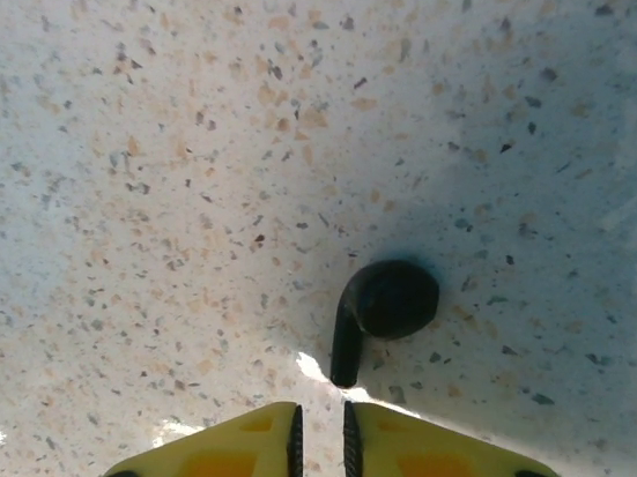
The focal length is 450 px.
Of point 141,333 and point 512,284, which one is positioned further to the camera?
point 141,333

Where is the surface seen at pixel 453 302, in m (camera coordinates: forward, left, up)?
(0.087, -0.026, -0.012)

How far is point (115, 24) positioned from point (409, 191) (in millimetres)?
71

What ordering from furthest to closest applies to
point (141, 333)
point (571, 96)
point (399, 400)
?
point (141, 333) → point (399, 400) → point (571, 96)

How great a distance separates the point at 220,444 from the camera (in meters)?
0.069

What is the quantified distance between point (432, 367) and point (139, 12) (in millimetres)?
95

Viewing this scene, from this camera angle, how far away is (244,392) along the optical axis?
0.112m

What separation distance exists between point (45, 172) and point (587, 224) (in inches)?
4.81

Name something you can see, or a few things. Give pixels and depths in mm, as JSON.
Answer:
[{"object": "black earbud", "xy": [384, 303], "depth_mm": 80}]

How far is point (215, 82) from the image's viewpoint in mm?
92

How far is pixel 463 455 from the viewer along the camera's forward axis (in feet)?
0.215

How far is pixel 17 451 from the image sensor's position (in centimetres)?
15.6

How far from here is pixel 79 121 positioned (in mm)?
107

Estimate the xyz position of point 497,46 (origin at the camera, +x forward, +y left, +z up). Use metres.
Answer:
(0.073, -0.029, 0.031)

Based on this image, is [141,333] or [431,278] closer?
[431,278]

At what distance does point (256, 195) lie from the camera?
3.76 inches

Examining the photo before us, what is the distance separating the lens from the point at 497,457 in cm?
6.4

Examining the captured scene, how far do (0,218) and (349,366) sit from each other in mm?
106
